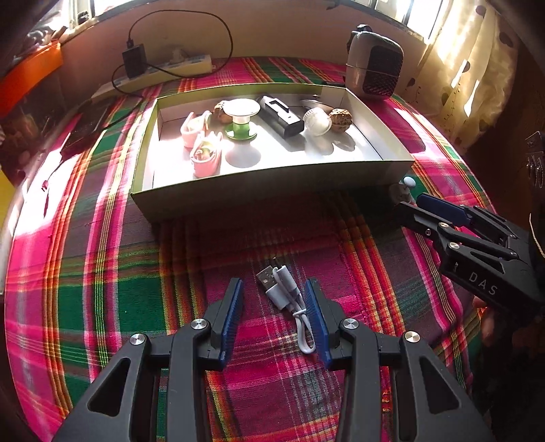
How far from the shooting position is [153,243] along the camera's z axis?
136mm

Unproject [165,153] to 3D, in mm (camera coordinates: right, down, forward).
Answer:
(-106, -76, 177)

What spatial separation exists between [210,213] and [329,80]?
0.384 metres

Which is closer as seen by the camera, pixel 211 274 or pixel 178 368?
pixel 178 368

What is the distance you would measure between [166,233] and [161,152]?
0.094 m

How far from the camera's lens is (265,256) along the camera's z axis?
0.141 meters

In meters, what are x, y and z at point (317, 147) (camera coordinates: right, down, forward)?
(0.046, -0.086, 0.201)

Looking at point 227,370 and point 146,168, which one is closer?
point 227,370

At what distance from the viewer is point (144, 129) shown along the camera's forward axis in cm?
14.3

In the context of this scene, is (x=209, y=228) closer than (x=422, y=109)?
Yes

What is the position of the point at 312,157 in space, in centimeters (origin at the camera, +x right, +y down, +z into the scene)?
(3.8, -7.1, 19.2)

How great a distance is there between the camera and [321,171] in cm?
14.5

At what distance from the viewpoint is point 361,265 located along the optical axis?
0.144m

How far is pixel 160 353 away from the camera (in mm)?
62

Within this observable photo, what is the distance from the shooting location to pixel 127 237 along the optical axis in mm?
135

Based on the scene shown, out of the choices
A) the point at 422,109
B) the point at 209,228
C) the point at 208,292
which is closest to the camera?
the point at 208,292

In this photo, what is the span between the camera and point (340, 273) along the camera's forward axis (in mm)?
140

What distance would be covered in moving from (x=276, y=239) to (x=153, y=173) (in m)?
0.124

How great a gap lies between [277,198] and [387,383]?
164 millimetres

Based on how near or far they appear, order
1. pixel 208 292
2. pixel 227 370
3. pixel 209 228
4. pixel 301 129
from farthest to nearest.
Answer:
pixel 301 129 > pixel 209 228 > pixel 208 292 > pixel 227 370

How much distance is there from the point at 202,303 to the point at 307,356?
7.3 centimetres

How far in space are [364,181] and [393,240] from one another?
0.058 m

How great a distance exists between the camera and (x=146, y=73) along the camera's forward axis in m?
0.262
